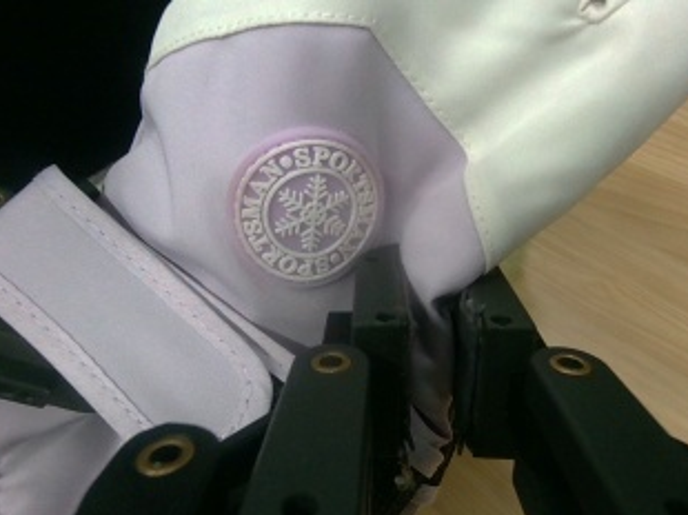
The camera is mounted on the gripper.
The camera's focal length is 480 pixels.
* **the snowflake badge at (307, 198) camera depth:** 89 mm
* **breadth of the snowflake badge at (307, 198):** 26 mm
